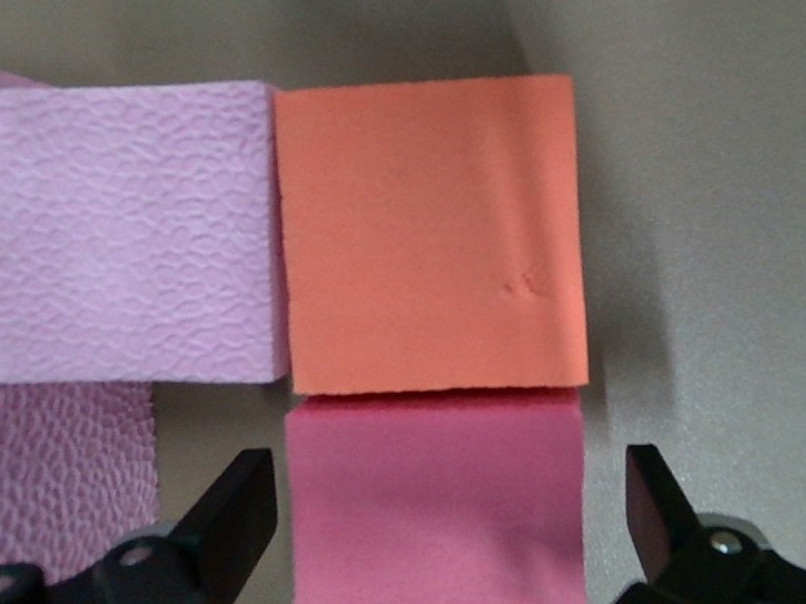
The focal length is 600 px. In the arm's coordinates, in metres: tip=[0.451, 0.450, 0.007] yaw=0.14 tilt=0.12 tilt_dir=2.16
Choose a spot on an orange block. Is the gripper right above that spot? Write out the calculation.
Orange block: at (429, 236)
Going straight down, the gripper lands at: (451, 453)
Offset right in the image ≈ 0.001 m
Offset up in the image ≈ 0.060 m
Image right, in the arm's axes = (cos(yaw), sin(yaw)) = (cos(0.14), sin(0.14)) = (0.990, 0.140)
Image up, in the arm's axes = (-sin(yaw), cos(yaw)) = (-0.140, 0.990)
Move = offset right × image right + offset up × image up = 0.001 × (0.990, 0.140) + 0.060 × (-0.140, 0.990) = (-0.007, 0.060) m
New position = tip + move = (0.451, 0.450) + (-0.007, 0.060) = (0.444, 0.510) m
Length of the move = √((-0.007)² + 0.060²) = 0.060 m
Lined up (within 0.02 m)? 0.060 ≥ 0.02, so no
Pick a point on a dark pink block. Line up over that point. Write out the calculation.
Dark pink block: at (433, 496)
Going straight down, the gripper lands at: (451, 453)
Offset right in the image ≈ 0.001 m
Offset up in the image ≈ 0.008 m (measured in the arm's xy plane; from this camera angle, the point appears below the landing spot)
Image right, in the arm's axes = (cos(yaw), sin(yaw)) = (cos(0.14), sin(0.14)) = (0.990, 0.140)
Image up, in the arm's axes = (-sin(yaw), cos(yaw)) = (-0.140, 0.990)
Move = offset right × image right + offset up × image up = 0.001 × (0.990, 0.140) + 0.008 × (-0.140, 0.990) = (0.000, 0.008) m
New position = tip + move = (0.451, 0.450) + (0.000, 0.008) = (0.451, 0.458) m
Length of the move = √(0.000² + 0.008²) = 0.008 m
Lined up before moving (within 0.02 m)? 0.008 < 0.02, so yes
